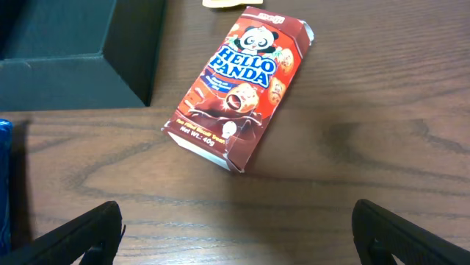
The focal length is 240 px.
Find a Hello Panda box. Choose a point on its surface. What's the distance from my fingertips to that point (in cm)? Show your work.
Where the fingertips would meet: pixel (232, 219), depth ≈ 9.5 cm
Hello Panda box: pixel (216, 125), depth ≈ 17.7 cm
Forward = object depth - fingertip depth = 17.7 - 9.5 = 8.2 cm
Right of the fingertips ≈ -1.2 cm
Down from the fingertips ≈ -3.9 cm
Straight-line distance = sqrt(forward^2 + right^2 + down^2) = sqrt(8.2^2 + (-1.2)^2 + (-3.9)^2) = 9.2 cm
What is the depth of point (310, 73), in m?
0.238
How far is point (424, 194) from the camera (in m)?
0.187
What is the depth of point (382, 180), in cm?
19.4
